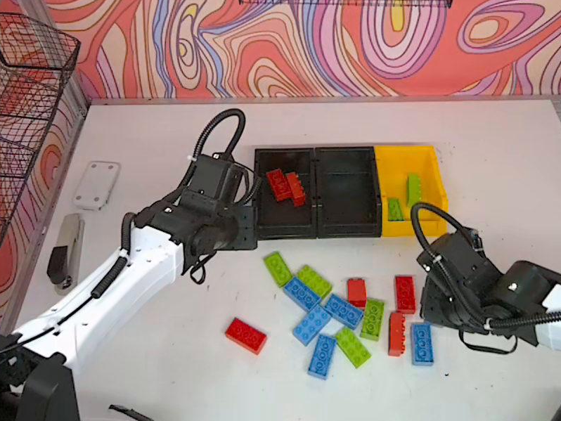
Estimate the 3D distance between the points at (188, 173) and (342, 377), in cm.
43.1
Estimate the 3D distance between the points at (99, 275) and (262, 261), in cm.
47.7
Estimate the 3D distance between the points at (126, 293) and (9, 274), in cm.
62.4
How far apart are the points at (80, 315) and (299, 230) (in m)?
0.54
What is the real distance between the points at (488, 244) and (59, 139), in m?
0.96
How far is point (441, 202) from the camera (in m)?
0.97
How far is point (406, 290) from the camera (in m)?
0.92
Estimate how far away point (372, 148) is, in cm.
105.0
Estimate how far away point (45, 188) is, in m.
1.12
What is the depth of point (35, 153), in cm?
72.2
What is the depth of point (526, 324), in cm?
55.5
